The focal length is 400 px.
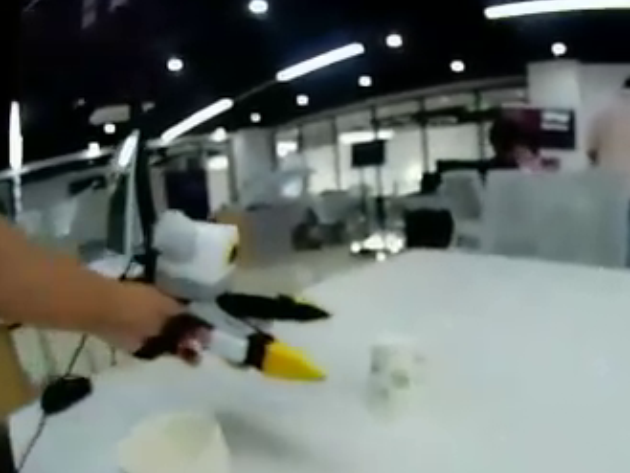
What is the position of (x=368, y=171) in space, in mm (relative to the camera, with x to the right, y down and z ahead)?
(751, -956, 5826)

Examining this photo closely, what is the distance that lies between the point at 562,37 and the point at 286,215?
4.361m

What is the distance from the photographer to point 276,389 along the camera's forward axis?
48.3cm

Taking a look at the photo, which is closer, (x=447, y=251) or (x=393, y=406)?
(x=393, y=406)

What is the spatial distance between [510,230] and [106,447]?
43.49 inches

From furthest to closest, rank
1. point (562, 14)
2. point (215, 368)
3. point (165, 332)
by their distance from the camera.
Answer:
point (562, 14) → point (215, 368) → point (165, 332)

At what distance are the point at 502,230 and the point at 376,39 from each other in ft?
13.398

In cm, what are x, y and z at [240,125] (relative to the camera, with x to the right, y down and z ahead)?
(-115.0, -170.4, 595.0)

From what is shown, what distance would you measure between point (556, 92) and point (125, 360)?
5.265 metres

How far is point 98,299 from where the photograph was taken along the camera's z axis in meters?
0.320

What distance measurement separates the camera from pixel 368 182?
5805mm

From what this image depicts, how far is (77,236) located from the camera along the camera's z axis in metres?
5.664

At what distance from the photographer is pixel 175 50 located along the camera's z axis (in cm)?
408.0

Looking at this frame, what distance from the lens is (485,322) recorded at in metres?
0.605

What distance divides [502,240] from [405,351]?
861 mm

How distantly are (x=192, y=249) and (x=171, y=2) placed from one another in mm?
3754

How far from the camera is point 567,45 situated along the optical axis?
155.88 inches

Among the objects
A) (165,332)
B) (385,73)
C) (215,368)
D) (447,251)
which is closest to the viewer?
(165,332)

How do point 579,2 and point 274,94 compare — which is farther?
point 274,94

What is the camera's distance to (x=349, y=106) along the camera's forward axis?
5.856 meters

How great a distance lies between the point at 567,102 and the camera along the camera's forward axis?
4129mm

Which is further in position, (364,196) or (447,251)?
(364,196)

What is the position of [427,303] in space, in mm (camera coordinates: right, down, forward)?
(215, 126, 745)
